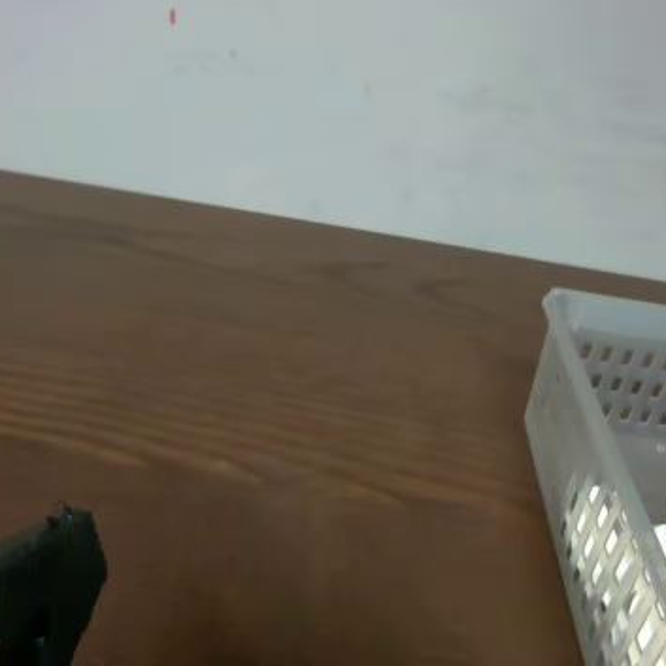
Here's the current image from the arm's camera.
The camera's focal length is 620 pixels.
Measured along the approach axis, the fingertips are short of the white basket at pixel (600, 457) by 13 cm.
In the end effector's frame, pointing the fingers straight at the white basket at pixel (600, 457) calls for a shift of 9 cm right and 9 cm down.
